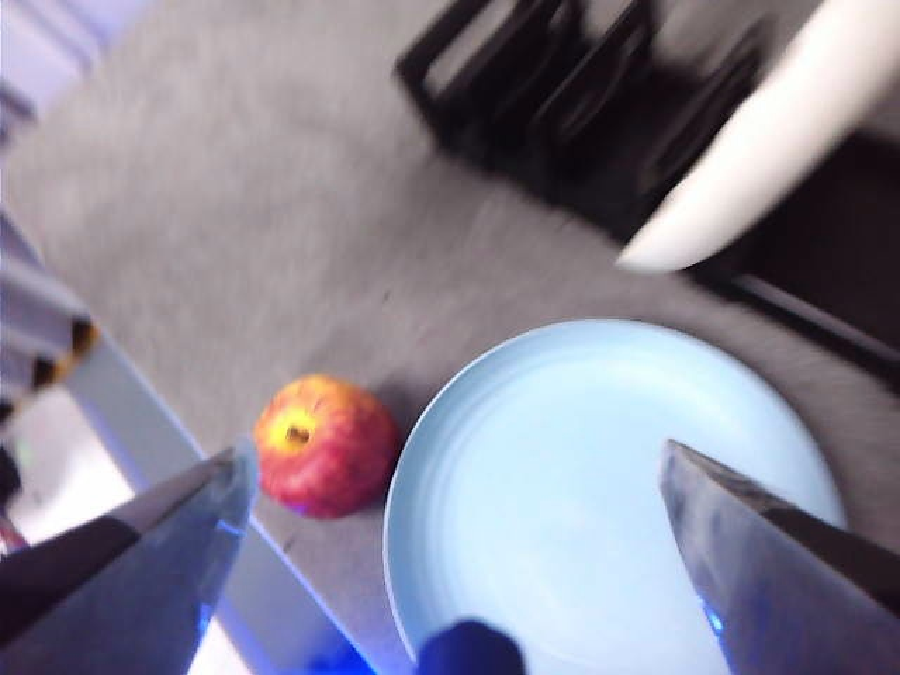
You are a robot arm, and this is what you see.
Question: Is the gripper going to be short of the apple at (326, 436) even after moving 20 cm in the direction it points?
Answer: no

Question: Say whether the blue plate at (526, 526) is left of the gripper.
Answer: no

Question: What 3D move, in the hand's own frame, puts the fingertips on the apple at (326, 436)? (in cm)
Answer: left: 6.5, down: 8.5 and forward: 15.5

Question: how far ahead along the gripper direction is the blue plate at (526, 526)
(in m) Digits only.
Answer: 0.146

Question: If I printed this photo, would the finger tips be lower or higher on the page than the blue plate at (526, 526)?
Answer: higher

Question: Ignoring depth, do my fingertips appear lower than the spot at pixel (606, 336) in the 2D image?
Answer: yes

